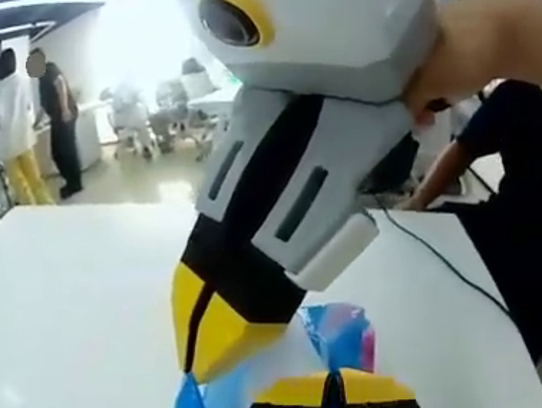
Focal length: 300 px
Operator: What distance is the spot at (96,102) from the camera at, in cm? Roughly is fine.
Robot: 364 cm
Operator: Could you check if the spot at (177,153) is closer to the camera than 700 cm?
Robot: Yes
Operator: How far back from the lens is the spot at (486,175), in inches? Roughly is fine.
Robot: 92 in
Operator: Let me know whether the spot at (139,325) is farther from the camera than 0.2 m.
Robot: Yes
